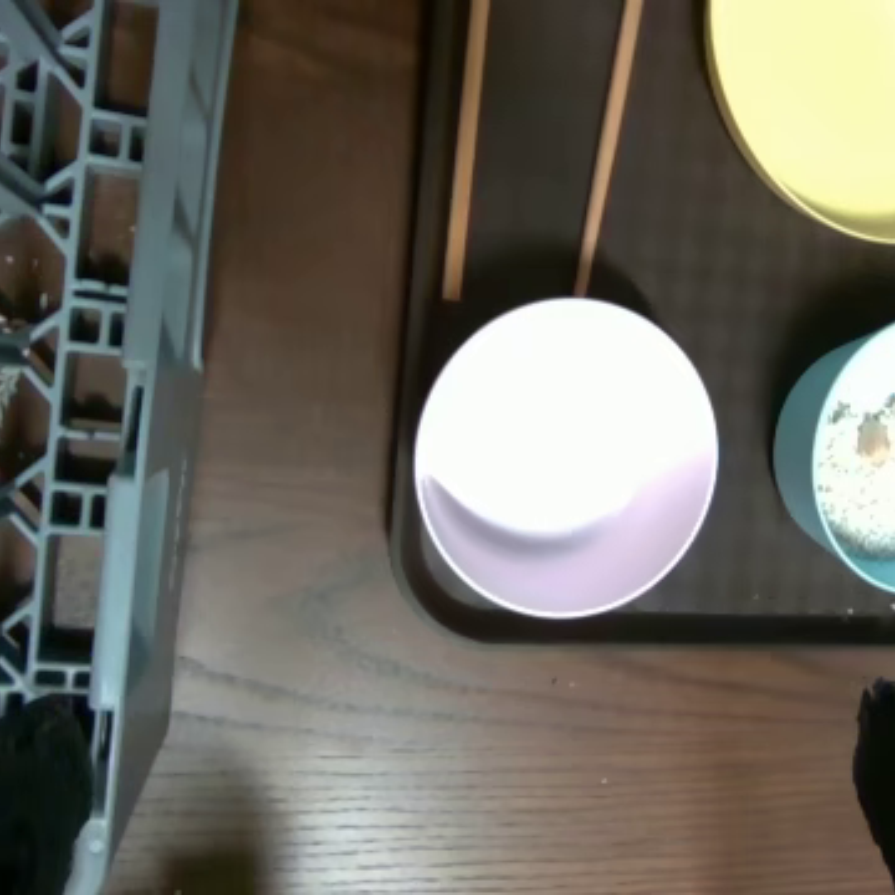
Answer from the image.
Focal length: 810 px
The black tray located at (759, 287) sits 0.320 m from the gripper's fingertips.
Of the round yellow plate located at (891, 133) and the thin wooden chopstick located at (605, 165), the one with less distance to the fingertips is the thin wooden chopstick.
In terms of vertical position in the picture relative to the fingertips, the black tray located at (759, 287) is further up.
